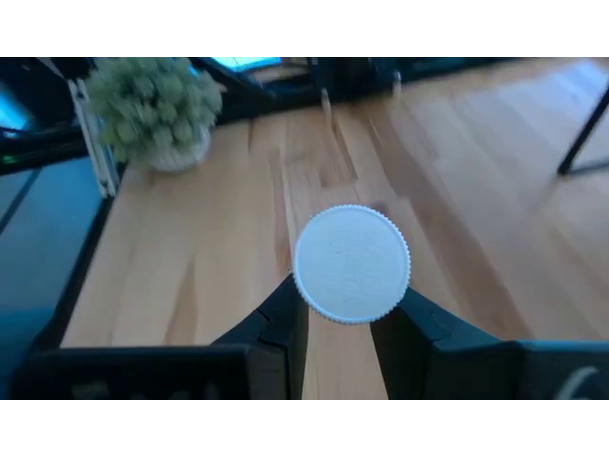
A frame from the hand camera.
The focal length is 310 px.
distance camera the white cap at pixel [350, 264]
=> 0.067 meters
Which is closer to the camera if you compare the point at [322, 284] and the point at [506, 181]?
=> the point at [322, 284]
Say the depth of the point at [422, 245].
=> 0.294 meters
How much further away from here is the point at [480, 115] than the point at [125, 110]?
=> 0.081 meters
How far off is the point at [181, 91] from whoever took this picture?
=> 0.332 meters
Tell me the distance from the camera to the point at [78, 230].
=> 0.381 meters
